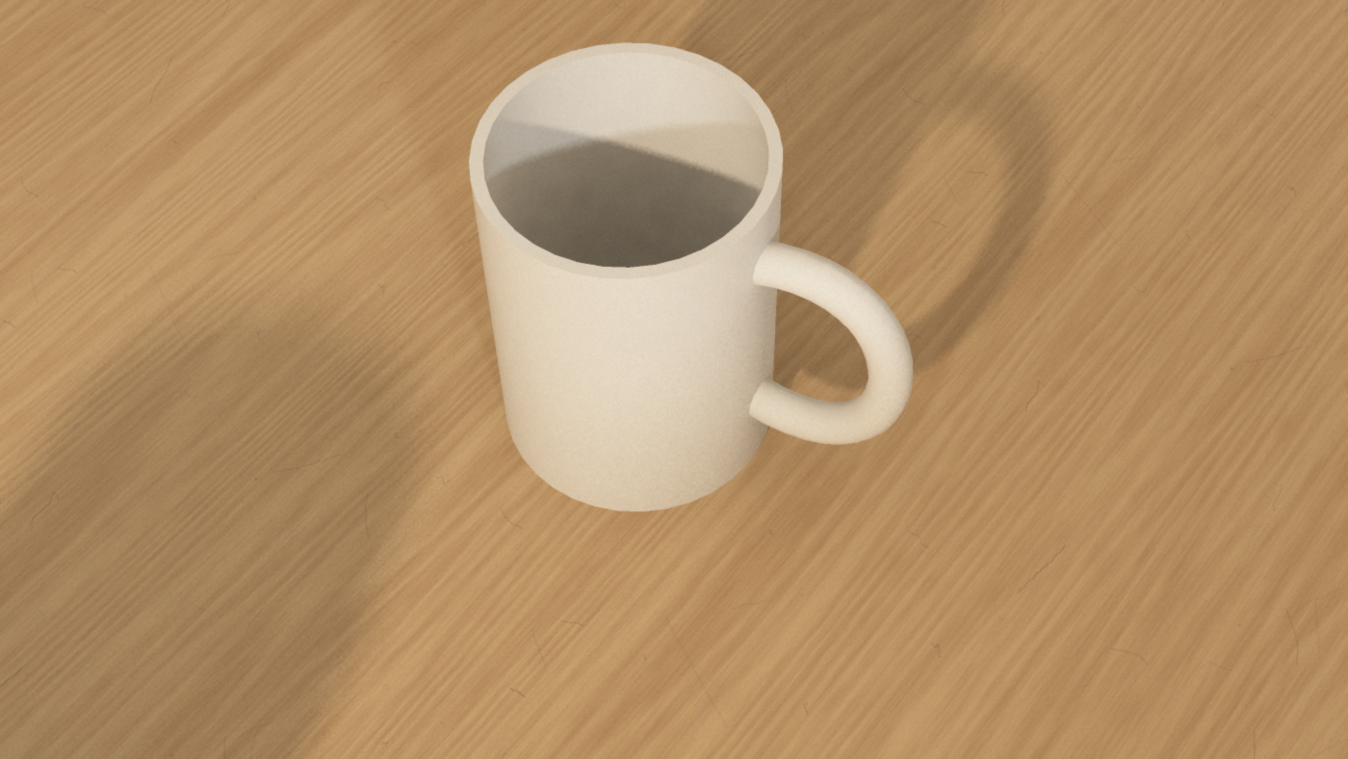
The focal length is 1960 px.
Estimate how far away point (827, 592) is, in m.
0.462
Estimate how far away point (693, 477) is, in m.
0.469
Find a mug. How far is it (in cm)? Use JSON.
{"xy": [669, 335], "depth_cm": 42.0}
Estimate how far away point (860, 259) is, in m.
0.520
